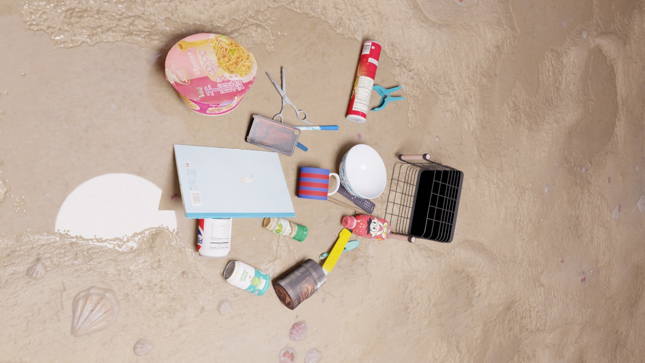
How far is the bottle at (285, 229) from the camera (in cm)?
112.7
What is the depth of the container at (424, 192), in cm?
129.7
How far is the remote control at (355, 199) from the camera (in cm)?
126.1
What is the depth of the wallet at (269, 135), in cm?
110.0
